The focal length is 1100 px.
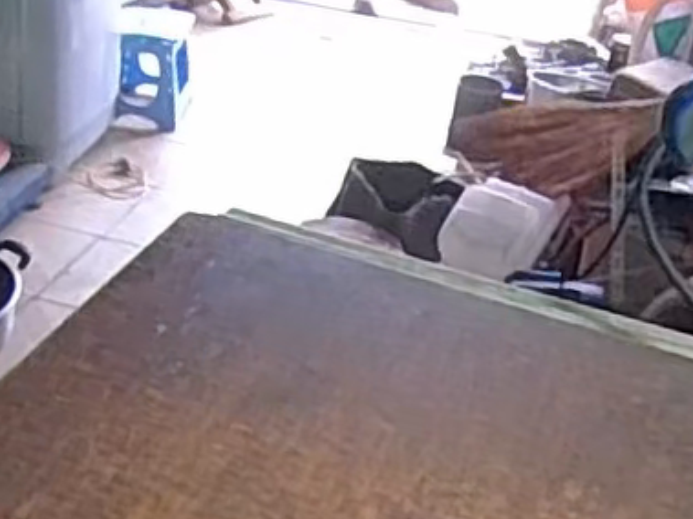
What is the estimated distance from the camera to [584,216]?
2141mm

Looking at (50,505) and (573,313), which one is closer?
(50,505)

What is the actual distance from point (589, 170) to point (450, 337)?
1544 mm

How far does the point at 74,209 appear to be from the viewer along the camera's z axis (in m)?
2.28

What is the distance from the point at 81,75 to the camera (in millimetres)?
2483

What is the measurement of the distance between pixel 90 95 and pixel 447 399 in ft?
7.01

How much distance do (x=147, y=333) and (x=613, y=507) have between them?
25.3cm

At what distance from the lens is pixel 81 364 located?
1.848ft

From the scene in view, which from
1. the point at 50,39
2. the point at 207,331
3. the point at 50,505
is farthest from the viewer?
the point at 50,39

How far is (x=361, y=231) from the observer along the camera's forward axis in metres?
2.18

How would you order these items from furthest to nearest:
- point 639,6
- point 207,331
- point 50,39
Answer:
point 639,6 > point 50,39 > point 207,331

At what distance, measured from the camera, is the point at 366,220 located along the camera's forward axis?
2.23 m

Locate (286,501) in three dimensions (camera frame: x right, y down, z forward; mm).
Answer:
(-28, 111, 503)

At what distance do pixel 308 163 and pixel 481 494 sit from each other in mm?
2194

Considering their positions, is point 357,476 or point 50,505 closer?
point 50,505

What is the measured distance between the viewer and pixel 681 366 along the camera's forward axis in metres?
0.67

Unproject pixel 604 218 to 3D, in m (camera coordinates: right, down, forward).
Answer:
(0.473, -0.077, 2.108)

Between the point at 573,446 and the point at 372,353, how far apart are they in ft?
0.39

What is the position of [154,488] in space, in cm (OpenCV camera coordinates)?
(-8.7, 10.4, 49.1)

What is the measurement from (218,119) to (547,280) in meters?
1.25

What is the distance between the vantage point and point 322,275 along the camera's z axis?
68.6cm

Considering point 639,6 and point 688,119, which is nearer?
point 688,119

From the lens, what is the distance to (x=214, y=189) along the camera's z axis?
2466 mm
